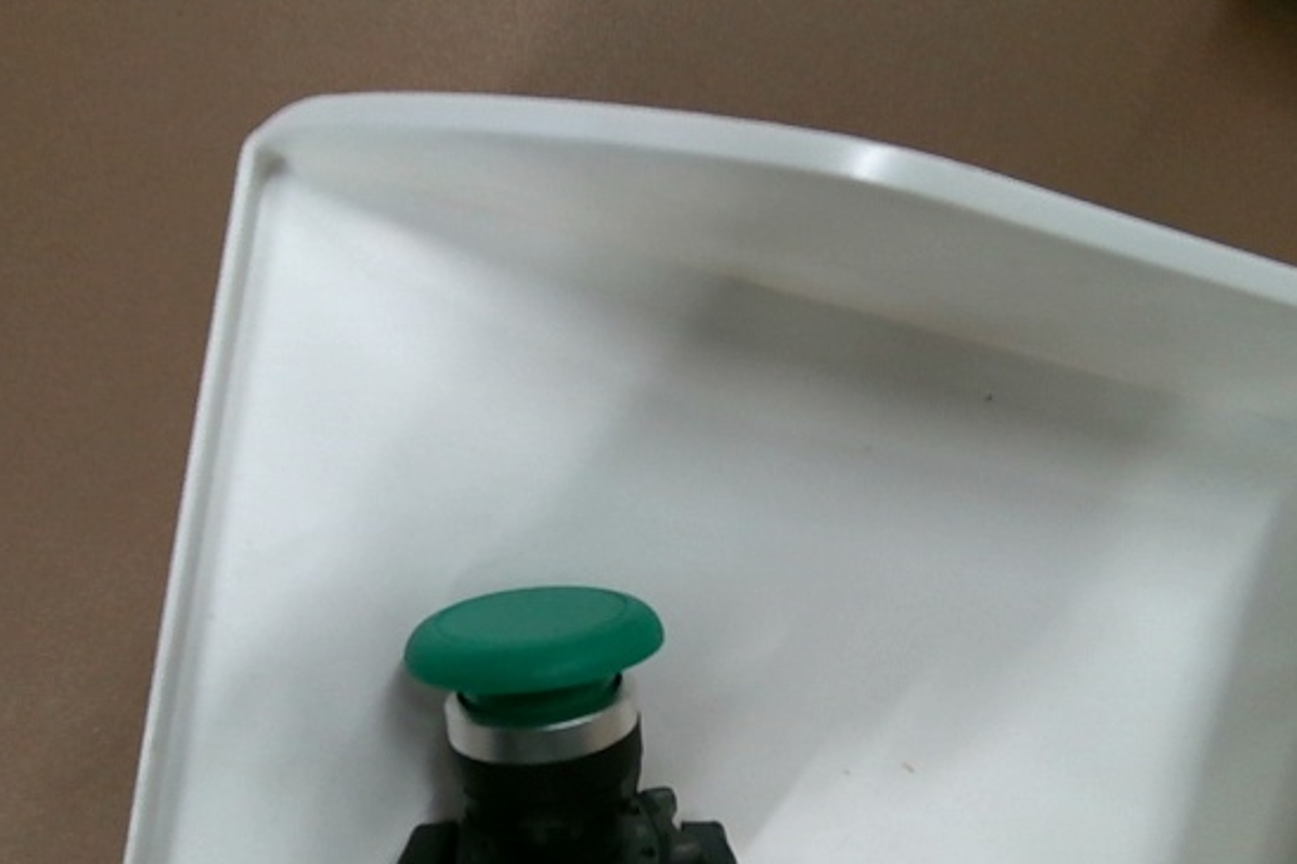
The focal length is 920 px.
The depth of the green-capped button is 14.0 centimeters.
Tip to tip, the green-capped button measures about 3.9 centimeters.
